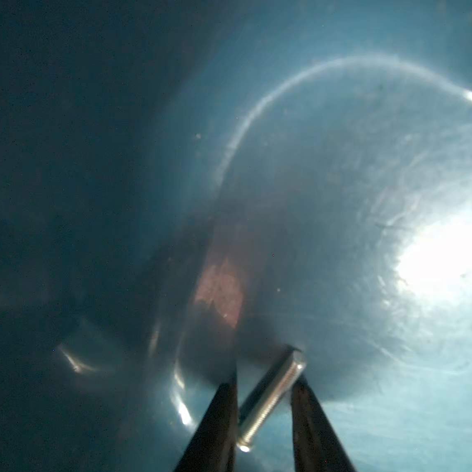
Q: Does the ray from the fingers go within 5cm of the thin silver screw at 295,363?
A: yes
